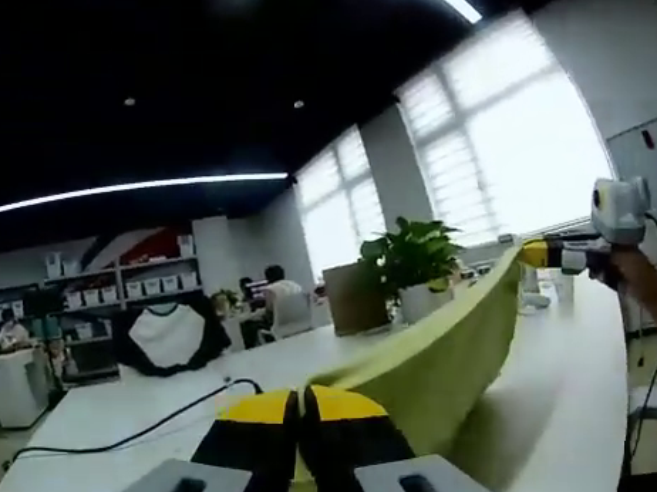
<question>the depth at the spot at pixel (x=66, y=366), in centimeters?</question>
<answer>Approximately 298.6 cm.</answer>
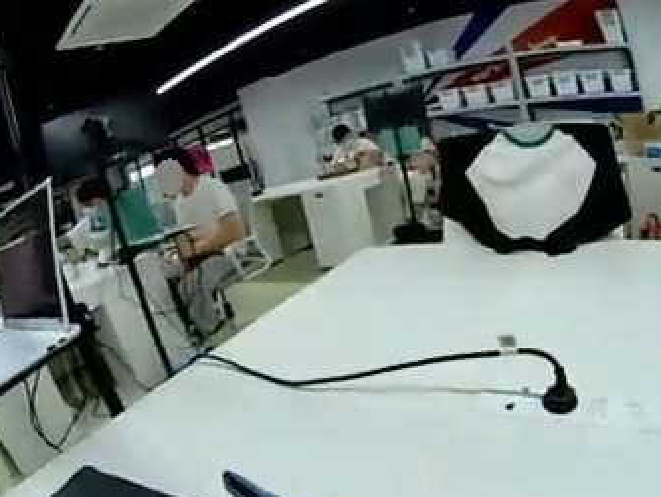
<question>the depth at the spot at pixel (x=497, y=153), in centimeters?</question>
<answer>Approximately 96.1 cm.</answer>
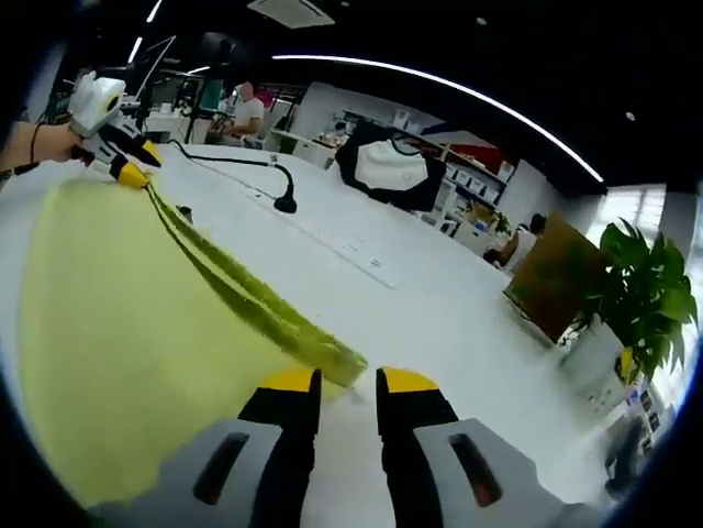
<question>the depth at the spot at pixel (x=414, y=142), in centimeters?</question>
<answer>Approximately 443.0 cm.</answer>
